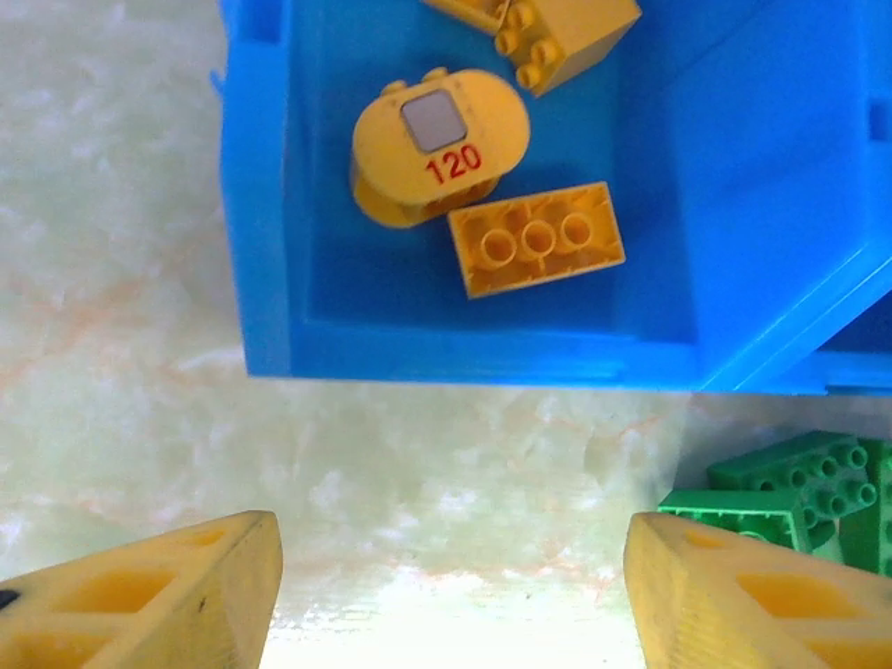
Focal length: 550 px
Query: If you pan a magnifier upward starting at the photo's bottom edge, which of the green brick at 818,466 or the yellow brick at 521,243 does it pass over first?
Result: the green brick
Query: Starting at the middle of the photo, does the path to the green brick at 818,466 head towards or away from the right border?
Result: towards
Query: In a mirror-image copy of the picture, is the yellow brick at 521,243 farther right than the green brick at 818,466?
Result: yes
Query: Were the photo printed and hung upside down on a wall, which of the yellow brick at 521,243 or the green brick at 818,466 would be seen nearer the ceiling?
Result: the green brick
